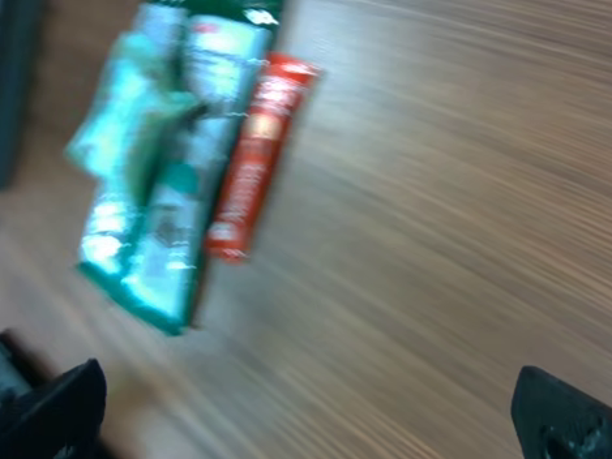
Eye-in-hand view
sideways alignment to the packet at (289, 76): 0.015 m to the left.
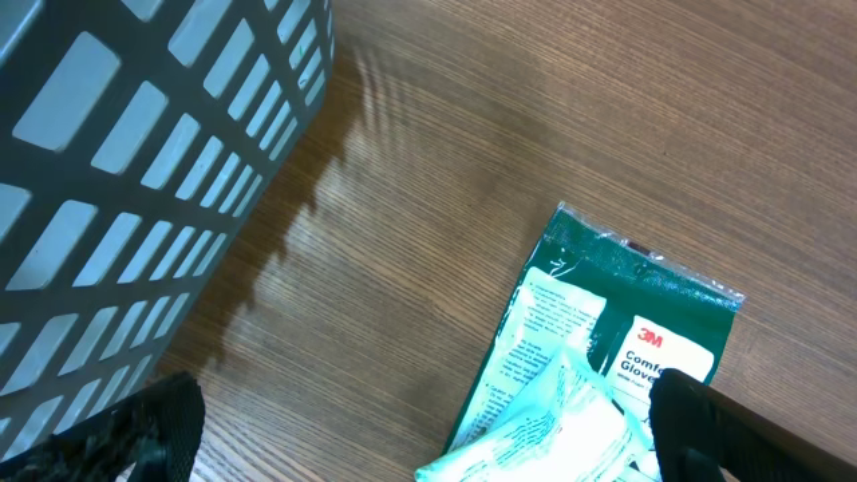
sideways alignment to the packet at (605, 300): 0.110 m to the right.
